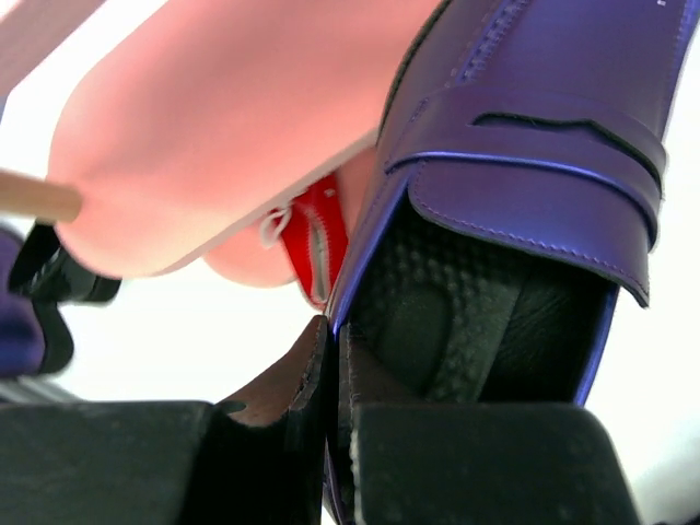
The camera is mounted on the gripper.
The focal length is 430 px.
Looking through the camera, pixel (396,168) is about 13.6 cm away.
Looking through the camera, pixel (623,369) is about 35.9 cm away.
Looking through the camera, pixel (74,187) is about 32.9 cm away.
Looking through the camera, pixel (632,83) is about 14.0 cm away.
